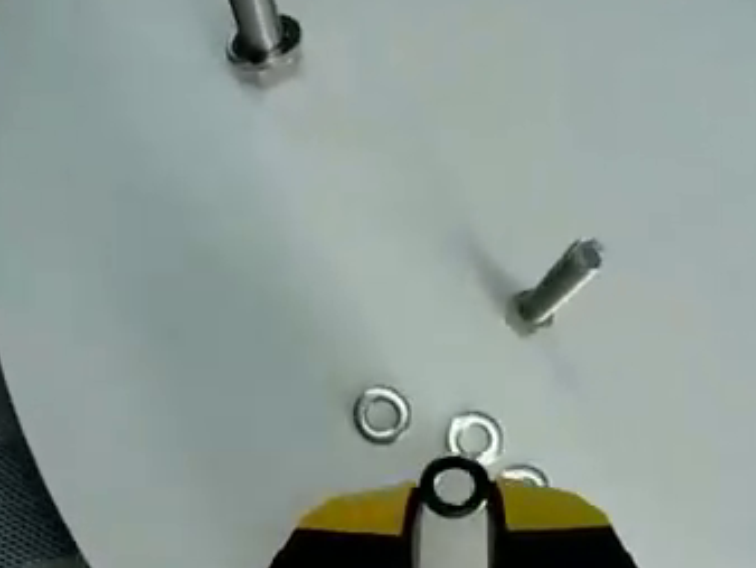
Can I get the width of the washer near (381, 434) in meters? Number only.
0.019
